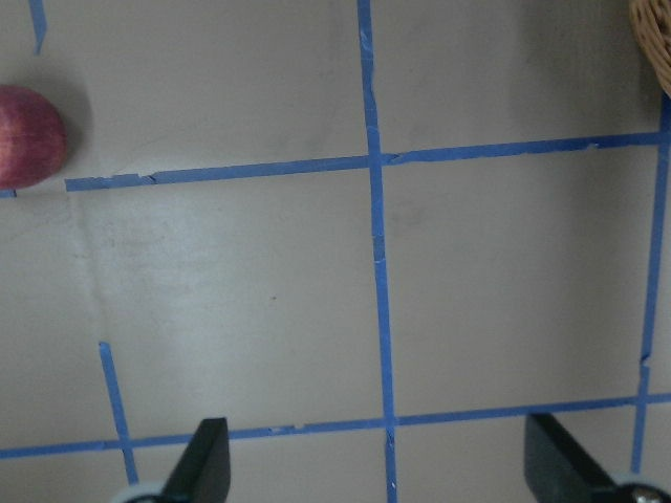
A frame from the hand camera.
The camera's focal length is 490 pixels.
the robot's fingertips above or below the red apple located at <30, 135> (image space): below
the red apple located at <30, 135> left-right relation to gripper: left
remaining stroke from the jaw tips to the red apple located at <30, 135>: 18.6 cm
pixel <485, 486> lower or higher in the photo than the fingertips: lower
